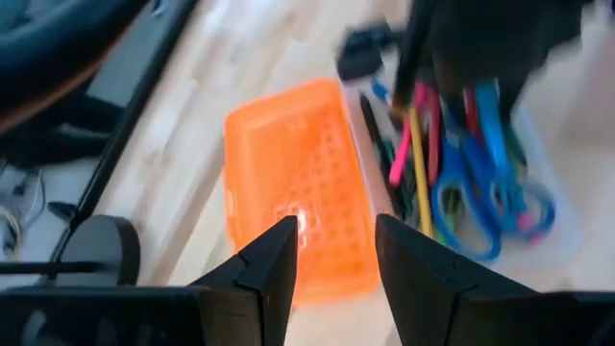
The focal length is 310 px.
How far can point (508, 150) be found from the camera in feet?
0.830

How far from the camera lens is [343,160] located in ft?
1.034

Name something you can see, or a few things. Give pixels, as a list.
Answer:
- lid (289,183)

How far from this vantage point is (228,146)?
38.0 cm

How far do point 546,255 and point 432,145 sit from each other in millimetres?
117

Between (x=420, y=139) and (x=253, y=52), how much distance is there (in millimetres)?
275

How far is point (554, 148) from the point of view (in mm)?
245

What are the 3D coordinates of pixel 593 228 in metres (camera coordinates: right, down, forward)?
(0.205, 0.037, 0.223)

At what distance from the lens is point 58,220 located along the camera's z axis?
0.510 metres

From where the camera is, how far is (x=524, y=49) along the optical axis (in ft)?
0.442

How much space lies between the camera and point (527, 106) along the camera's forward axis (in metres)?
0.262

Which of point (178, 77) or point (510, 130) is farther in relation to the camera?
point (178, 77)

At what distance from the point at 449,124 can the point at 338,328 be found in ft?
0.681

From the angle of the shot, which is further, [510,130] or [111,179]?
[111,179]

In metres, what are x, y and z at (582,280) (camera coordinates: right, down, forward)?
(0.194, 0.074, 0.218)

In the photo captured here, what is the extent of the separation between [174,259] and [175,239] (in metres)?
0.026

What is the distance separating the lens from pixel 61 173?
1.838 ft

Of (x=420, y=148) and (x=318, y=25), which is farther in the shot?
(x=318, y=25)
